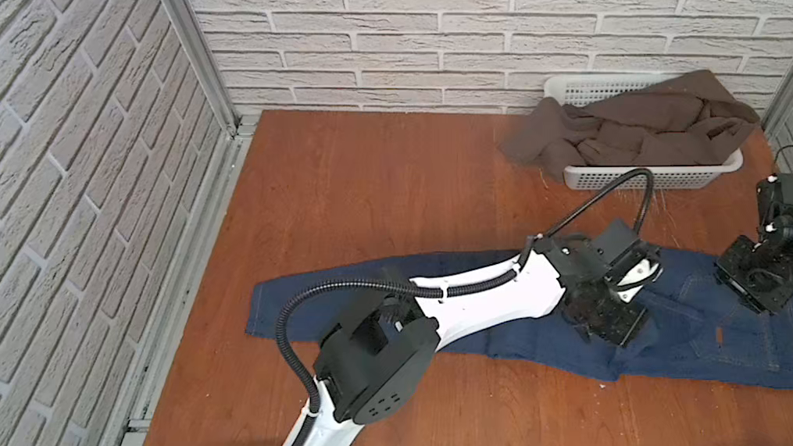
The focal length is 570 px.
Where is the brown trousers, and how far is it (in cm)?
(689, 118), 115.0 cm
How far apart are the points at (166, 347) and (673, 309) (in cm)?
84.4
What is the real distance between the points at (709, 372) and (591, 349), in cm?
18.4
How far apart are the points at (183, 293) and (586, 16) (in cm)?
89.5
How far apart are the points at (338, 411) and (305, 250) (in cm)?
53.9
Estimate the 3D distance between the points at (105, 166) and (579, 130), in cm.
83.7
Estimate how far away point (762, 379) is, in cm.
87.6
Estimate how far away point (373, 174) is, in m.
1.16
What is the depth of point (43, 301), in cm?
72.4
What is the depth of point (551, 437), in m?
0.83
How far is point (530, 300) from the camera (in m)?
0.61
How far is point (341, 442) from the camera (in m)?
0.60
